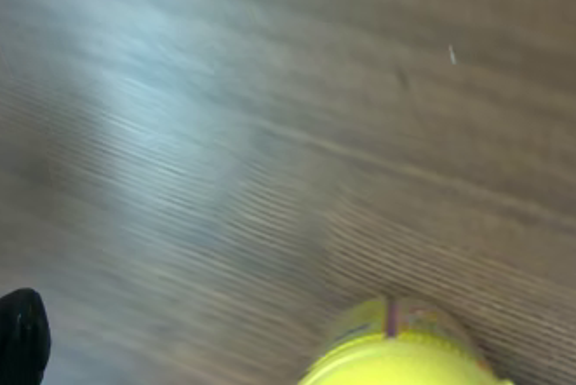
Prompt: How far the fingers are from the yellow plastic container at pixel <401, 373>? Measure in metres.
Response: 0.028 m

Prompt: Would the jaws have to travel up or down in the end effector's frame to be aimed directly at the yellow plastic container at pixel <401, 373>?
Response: down

